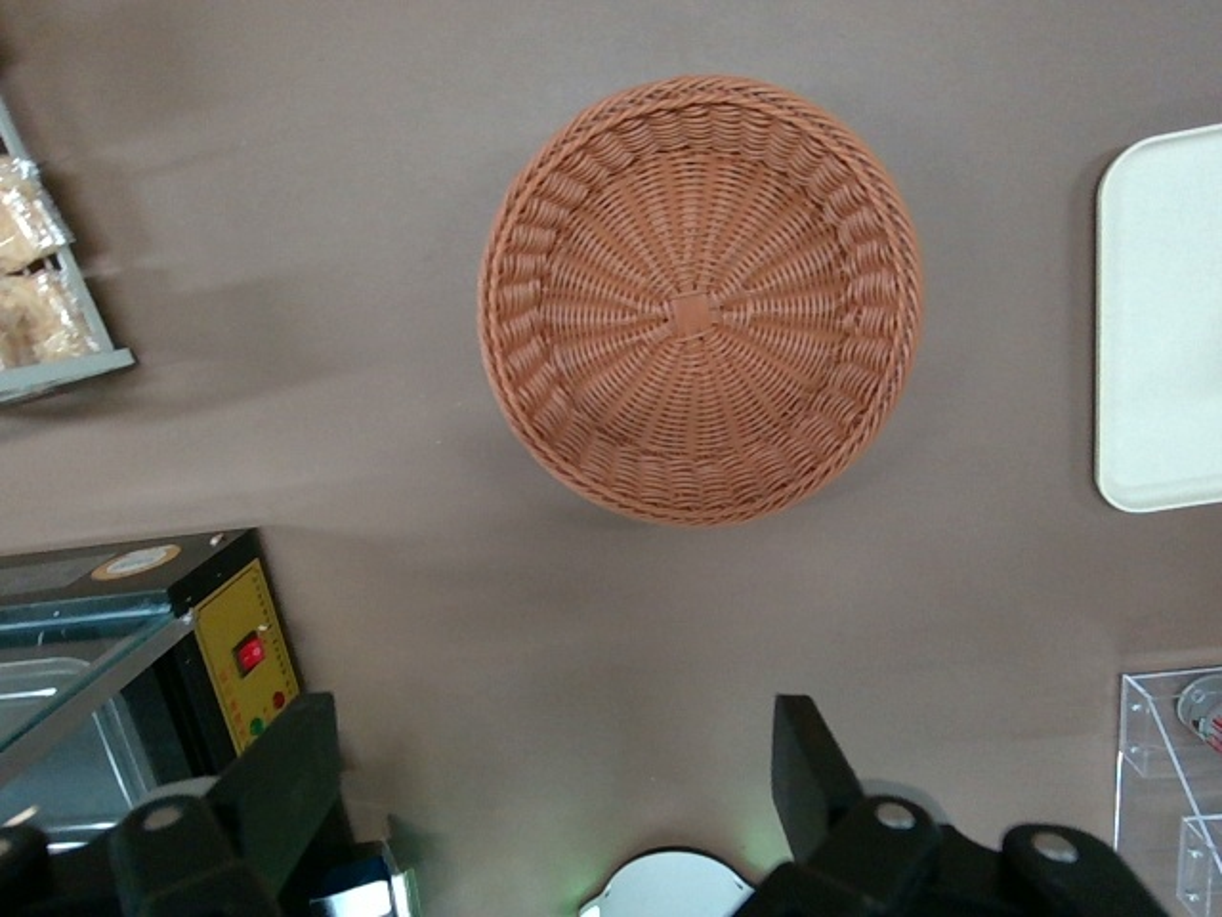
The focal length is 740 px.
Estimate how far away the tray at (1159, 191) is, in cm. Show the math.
True size ≈ 26.5 cm
Edges: (1158, 136), (1158, 509)
Apparent size = 509 - 136 = 373 px
Distance = focal length · true size / apparent size = 740 · 26.5 / 373 = 52.6 cm
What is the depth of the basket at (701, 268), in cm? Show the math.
True size ≈ 28.9 cm
Edges: (700, 77), (700, 524)
Apparent size = 524 - 77 = 447 px
Distance = focal length · true size / apparent size = 740 · 28.9 / 447 = 47.8 cm
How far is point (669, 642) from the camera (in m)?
0.626
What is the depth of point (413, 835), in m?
0.707
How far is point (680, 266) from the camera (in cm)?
52.4
